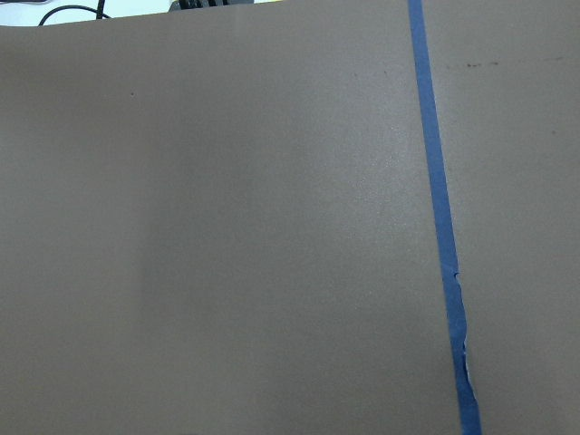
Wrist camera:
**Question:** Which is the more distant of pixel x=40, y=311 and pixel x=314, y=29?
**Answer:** Pixel x=314, y=29

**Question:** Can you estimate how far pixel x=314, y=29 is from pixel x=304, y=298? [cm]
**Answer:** 20.6cm

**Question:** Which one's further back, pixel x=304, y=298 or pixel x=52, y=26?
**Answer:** Pixel x=52, y=26

